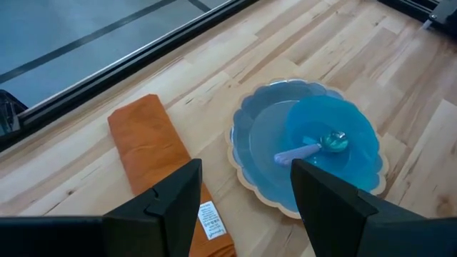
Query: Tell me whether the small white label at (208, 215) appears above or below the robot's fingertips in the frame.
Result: Below
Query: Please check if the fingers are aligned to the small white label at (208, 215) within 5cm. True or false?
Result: False
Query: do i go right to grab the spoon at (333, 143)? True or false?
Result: True
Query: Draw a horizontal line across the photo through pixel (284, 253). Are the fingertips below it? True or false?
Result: False
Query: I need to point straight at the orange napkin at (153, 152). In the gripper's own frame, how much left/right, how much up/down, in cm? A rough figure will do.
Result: 11cm to the left, then 7cm down
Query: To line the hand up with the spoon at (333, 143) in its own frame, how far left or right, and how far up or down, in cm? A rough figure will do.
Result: 13cm to the right, then 7cm down
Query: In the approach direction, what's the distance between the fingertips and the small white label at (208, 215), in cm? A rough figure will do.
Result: 12cm
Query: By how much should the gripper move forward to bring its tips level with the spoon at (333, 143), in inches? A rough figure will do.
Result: 8in
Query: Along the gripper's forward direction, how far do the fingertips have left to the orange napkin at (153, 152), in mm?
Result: 171mm
